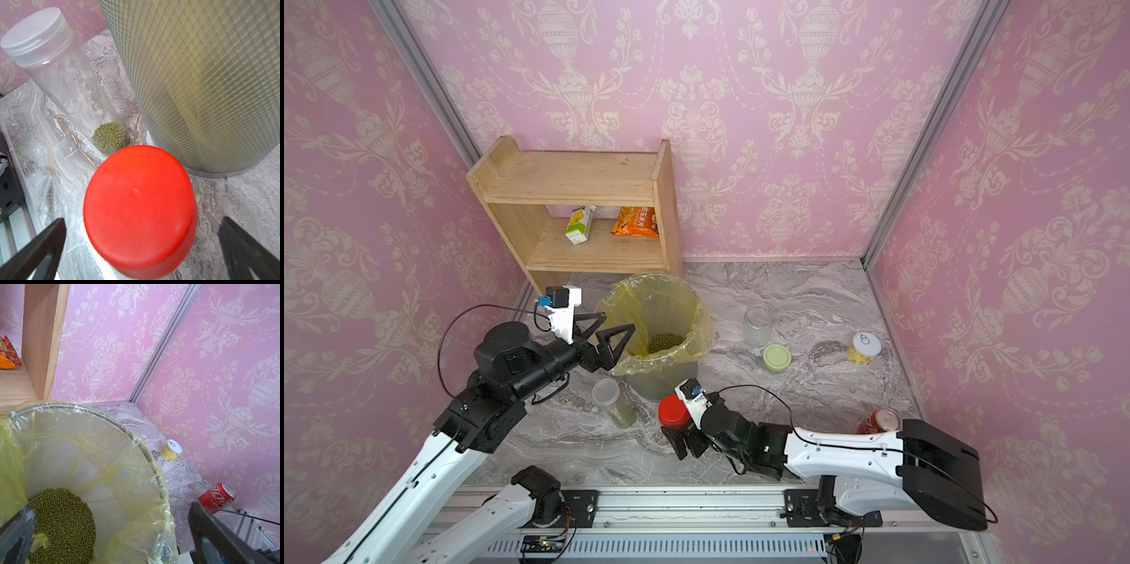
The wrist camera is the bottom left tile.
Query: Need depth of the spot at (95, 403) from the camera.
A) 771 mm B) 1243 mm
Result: A) 771 mm
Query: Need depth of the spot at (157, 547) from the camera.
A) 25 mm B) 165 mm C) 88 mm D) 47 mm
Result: B) 165 mm
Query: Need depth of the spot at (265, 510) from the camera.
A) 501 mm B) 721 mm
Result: B) 721 mm
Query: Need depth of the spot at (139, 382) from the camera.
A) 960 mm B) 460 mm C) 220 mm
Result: A) 960 mm
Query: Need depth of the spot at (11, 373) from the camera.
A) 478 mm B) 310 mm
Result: B) 310 mm
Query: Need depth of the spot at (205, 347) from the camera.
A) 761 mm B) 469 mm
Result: A) 761 mm
